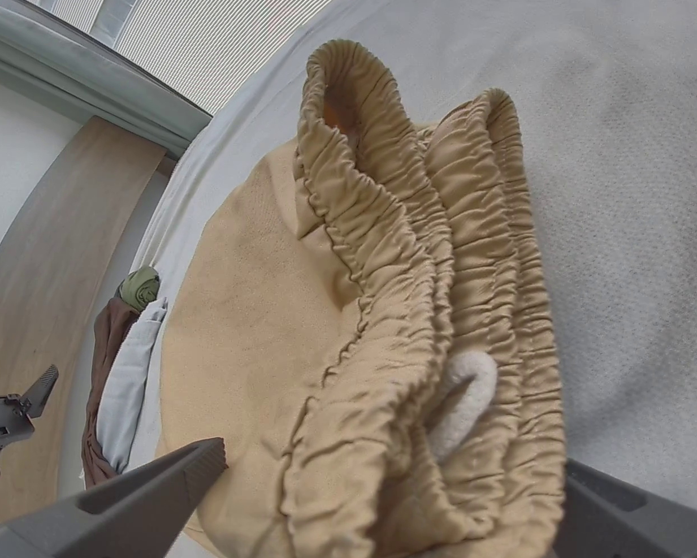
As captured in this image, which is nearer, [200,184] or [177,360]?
[177,360]

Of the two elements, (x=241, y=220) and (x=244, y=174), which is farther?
(x=244, y=174)

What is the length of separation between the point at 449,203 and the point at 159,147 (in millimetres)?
1526

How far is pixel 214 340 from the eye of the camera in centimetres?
16.4

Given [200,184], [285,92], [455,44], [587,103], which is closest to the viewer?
[587,103]

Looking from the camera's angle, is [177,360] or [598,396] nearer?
[598,396]

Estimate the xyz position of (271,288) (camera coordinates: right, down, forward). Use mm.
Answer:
(-40, 4, 149)

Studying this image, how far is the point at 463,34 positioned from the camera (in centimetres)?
16.2

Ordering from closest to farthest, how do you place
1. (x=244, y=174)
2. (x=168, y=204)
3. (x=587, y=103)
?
(x=587, y=103), (x=244, y=174), (x=168, y=204)

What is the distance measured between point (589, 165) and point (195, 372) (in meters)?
0.212

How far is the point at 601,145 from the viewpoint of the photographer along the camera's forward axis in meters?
0.078

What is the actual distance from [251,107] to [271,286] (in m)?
0.517

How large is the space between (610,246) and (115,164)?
4.809ft

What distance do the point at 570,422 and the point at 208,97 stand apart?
4.831ft

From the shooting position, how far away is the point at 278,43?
3.058ft

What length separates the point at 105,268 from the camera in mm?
853

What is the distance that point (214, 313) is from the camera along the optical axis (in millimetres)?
173

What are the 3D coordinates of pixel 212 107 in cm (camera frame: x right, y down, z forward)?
(-59.9, -75.7, 112.6)

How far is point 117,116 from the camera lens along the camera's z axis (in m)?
0.965

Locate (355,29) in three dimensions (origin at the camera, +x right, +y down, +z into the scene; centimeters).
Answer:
(0.6, -33.8, 32.9)

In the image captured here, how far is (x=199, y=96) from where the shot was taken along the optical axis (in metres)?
1.078

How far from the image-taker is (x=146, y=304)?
44.9 centimetres

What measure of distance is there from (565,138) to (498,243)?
0.062m
